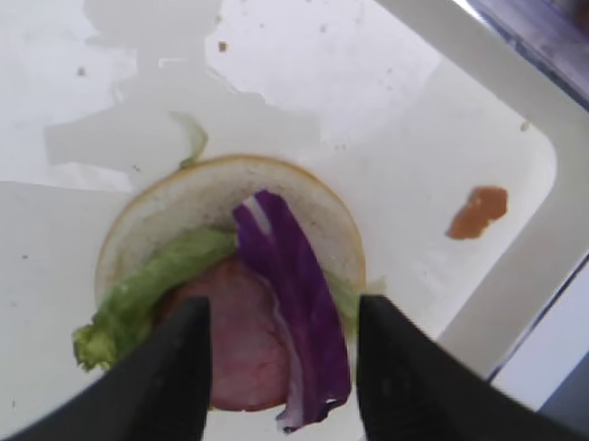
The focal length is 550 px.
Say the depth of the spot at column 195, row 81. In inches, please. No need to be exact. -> The spot at column 195, row 81 sits 7 in from the camera.
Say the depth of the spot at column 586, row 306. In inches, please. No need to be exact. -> The spot at column 586, row 306 sits 9 in from the camera.
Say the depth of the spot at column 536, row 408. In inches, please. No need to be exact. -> The spot at column 536, row 408 sits 10 in from the camera.
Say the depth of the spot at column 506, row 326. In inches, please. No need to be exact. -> The spot at column 506, row 326 sits 8 in from the camera.
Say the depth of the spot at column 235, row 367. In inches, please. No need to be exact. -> The spot at column 235, row 367 sits 7 in from the camera.
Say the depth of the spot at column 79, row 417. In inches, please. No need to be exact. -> The spot at column 79, row 417 sits 3 in from the camera.
